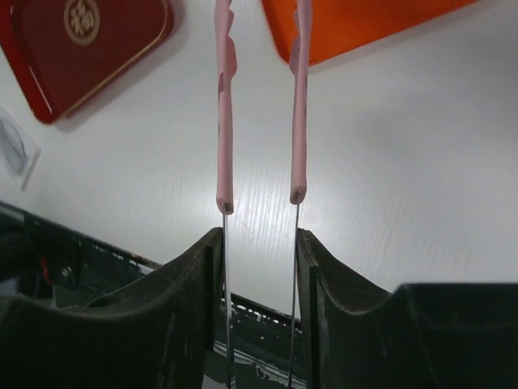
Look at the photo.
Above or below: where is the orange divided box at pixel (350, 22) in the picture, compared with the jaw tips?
above
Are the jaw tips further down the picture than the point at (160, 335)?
no
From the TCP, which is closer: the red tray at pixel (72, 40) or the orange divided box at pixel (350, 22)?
orange divided box
